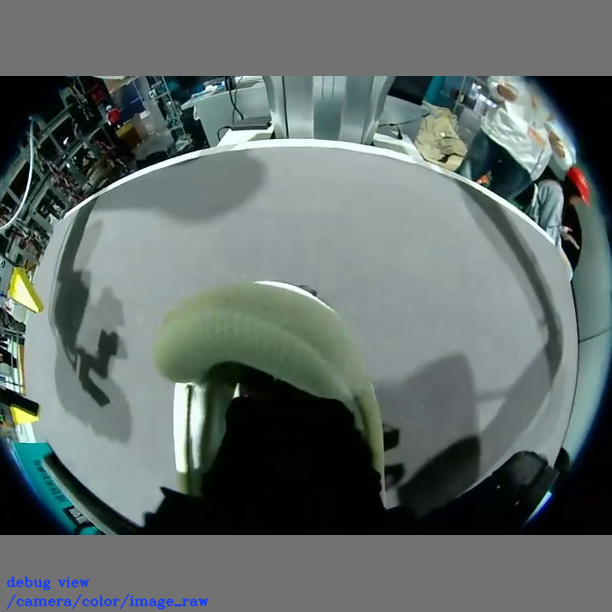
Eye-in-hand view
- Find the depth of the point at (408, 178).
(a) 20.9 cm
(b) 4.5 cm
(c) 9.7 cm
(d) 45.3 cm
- a
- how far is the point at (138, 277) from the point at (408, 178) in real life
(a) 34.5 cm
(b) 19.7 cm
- a
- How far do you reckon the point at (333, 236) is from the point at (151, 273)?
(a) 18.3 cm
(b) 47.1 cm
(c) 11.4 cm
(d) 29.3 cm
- a
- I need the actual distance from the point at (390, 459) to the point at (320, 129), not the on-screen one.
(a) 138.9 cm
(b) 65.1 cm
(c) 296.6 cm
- b
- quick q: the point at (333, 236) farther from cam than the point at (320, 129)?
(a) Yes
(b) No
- b
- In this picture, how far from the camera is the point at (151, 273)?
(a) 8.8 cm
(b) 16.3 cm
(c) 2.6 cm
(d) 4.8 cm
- b
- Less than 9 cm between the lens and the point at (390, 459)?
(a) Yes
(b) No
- b
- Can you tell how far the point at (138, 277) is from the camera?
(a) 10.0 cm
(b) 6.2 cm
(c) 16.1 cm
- c
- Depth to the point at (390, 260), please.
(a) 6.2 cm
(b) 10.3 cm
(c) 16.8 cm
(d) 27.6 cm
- c
